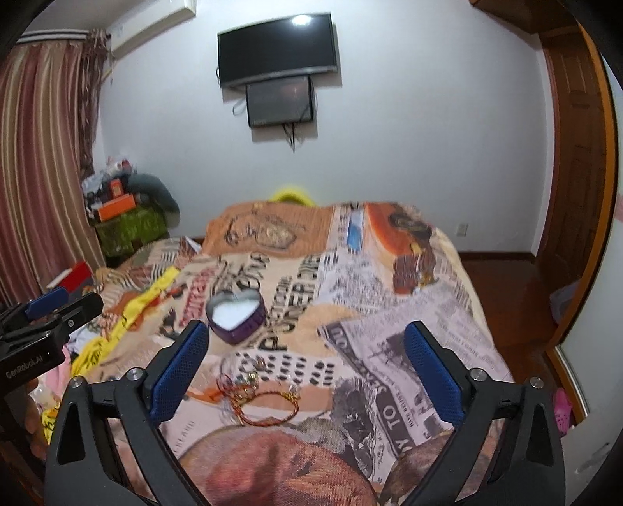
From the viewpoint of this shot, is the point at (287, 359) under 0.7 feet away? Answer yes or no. no
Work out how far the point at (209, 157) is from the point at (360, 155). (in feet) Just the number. 3.3
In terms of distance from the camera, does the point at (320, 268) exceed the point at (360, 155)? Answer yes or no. no
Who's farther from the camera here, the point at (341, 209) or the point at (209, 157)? point at (209, 157)
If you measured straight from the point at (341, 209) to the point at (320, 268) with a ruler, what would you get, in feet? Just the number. 1.5
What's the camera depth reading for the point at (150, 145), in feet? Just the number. 4.8
